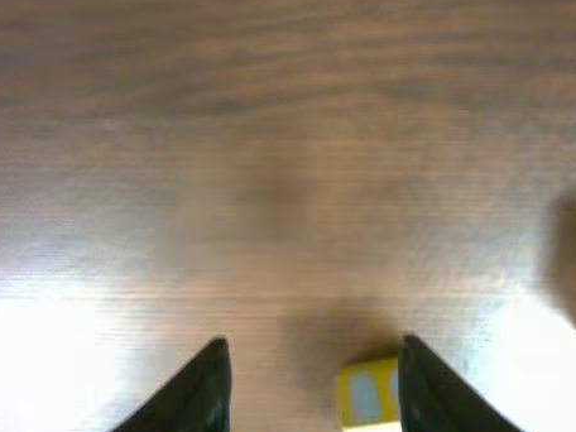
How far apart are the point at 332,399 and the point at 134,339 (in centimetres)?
7.1

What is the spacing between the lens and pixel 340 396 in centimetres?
12.8

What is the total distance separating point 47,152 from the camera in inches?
5.15

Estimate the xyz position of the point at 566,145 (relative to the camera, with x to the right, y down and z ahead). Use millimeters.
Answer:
(82, -21, 114)

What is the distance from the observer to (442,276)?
127 millimetres

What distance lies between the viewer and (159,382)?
146 millimetres

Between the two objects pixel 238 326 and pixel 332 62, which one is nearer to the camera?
pixel 332 62

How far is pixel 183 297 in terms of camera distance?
0.451 ft

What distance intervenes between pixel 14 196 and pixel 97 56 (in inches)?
2.07

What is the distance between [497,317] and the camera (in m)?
0.128

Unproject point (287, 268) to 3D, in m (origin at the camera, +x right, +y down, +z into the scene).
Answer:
(0.000, 0.017, 0.132)

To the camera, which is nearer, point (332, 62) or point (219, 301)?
point (332, 62)

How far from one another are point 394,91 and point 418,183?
28mm

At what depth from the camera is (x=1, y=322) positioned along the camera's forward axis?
147mm

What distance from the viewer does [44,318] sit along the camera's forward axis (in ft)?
0.474

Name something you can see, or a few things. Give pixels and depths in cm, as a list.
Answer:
- yellow-and-blue block (369, 396): 12.4 cm

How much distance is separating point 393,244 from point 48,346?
0.123m
